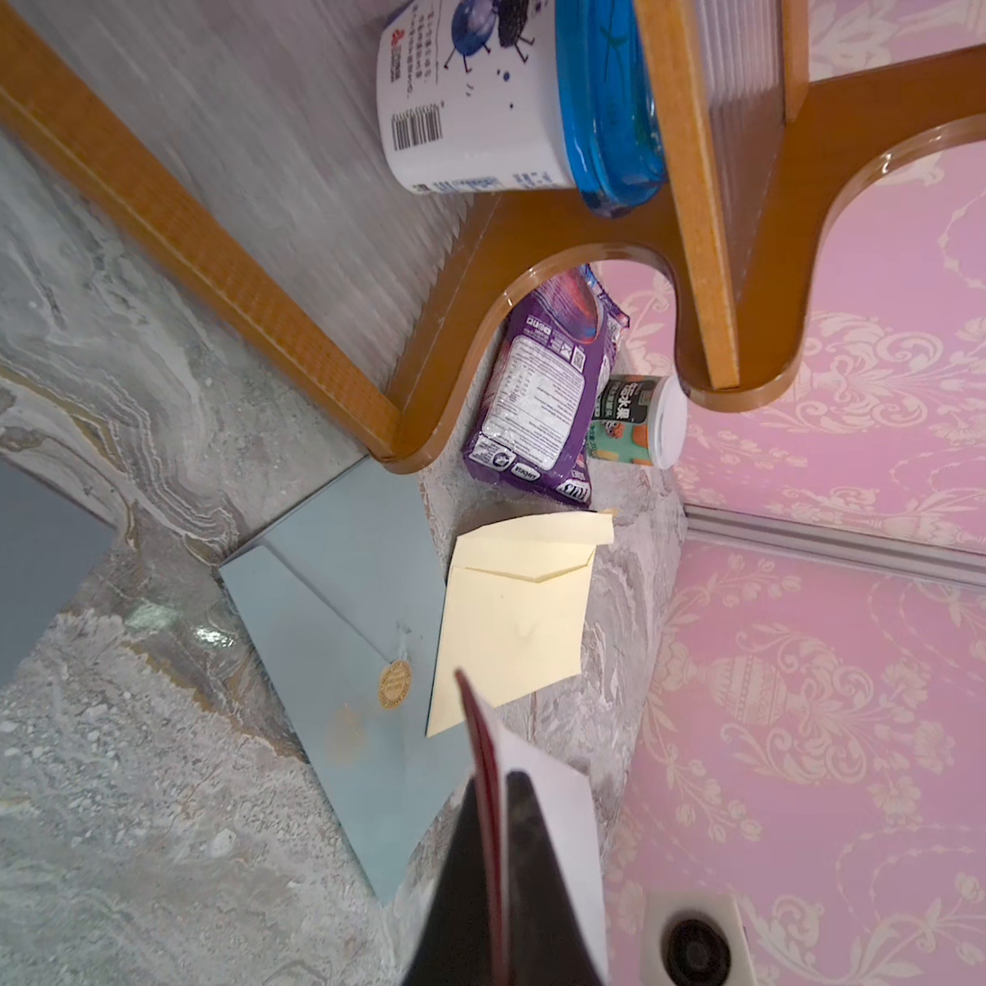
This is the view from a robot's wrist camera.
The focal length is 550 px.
How far forward along the tool axis does the white tub seen at (469, 110) sit relative to the gripper's fingertips (inches)? Roughly is fine.
7
how much do we translate the arm in the plane perpendicular to the gripper's axis to target the white tub seen at (469, 110)
(Unit: inches) Roughly is fine. Positive means right and down.
(+0, -4)
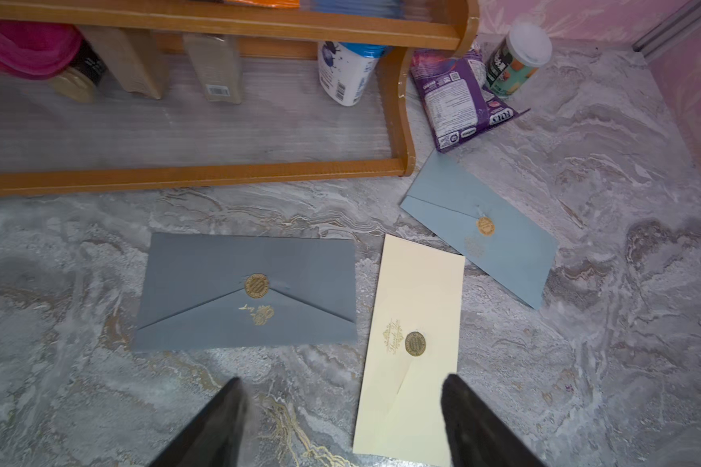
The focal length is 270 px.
How far forward along the tool axis does the grey envelope sit relative to the gripper's fingertips (inches)? Roughly is fine.
7
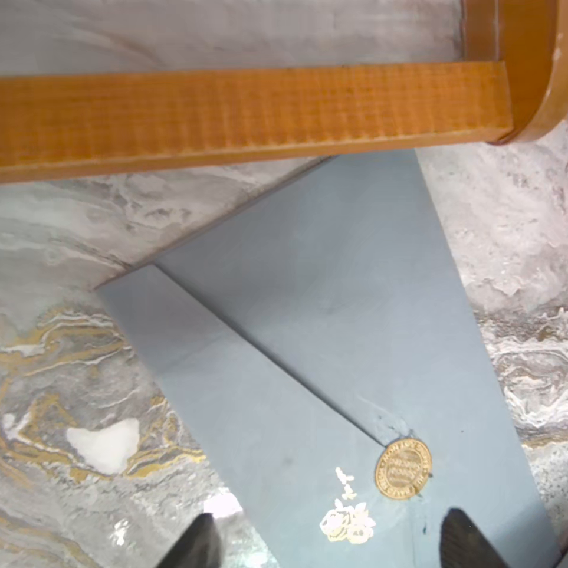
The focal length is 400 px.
How far forward along the tool axis does the gold seal seen at (406, 468) sit relative to the gripper's fingertips (inches)? Roughly is fine.
2
